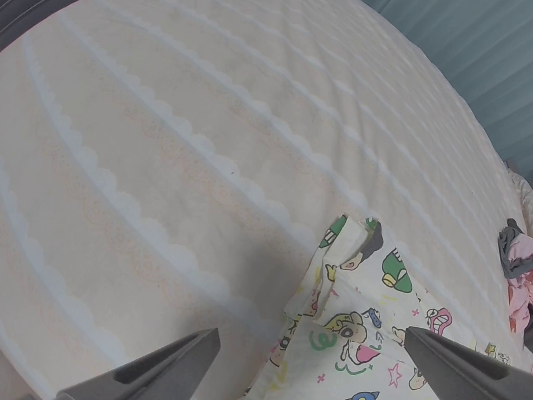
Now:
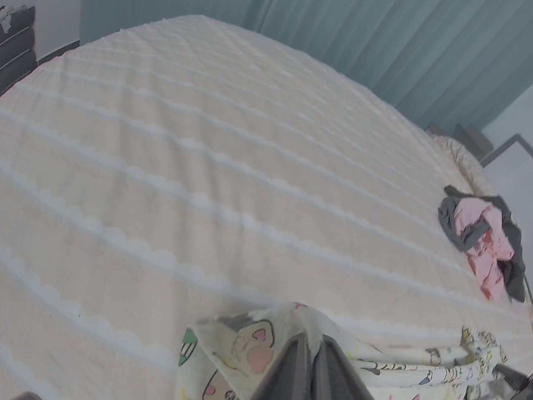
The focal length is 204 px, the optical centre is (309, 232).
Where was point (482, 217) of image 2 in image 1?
[532, 256]
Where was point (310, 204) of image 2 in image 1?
[421, 175]
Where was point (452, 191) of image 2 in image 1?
[513, 225]
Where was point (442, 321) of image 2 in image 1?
[479, 320]
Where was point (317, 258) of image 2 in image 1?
[420, 217]
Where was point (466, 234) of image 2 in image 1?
[514, 264]
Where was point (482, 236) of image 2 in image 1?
[526, 273]
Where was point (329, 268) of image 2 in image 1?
[426, 229]
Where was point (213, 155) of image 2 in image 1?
[360, 104]
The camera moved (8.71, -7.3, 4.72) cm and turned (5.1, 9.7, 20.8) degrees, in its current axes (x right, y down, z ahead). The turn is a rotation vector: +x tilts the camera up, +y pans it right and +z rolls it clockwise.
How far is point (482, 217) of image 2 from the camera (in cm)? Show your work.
Same point in image 1: (532, 256)
Lens distortion: too large to triangulate
Depth ≈ 48.4 cm
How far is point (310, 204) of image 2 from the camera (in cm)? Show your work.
Same point in image 1: (421, 175)
Lens distortion: too large to triangulate
Depth ≈ 28.4 cm
